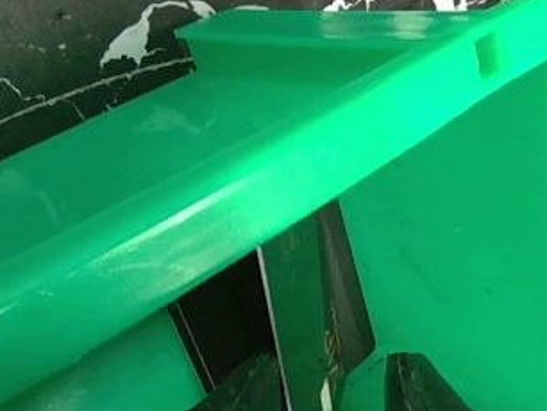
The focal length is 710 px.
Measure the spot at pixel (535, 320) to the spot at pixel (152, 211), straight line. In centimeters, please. 11.1 cm.
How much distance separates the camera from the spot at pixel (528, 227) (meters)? 0.142 m.
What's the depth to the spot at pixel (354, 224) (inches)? 7.6 in.
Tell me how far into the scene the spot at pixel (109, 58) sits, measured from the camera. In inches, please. 6.0 in.
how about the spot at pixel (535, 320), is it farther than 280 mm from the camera No.
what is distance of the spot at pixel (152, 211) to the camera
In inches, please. 2.8 in.
